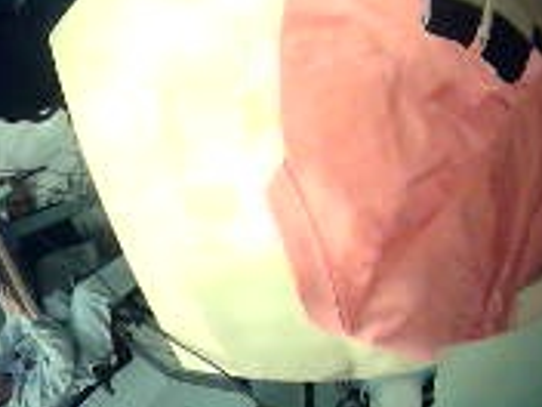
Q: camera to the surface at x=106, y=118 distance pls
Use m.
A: 0.272 meters
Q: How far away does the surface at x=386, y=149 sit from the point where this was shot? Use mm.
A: 181 millimeters
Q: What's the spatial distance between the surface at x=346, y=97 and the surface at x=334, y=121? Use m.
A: 0.023 meters
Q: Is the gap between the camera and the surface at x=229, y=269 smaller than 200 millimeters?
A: no
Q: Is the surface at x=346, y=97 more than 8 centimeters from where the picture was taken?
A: yes
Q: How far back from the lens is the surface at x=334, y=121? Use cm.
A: 19.1 centimeters
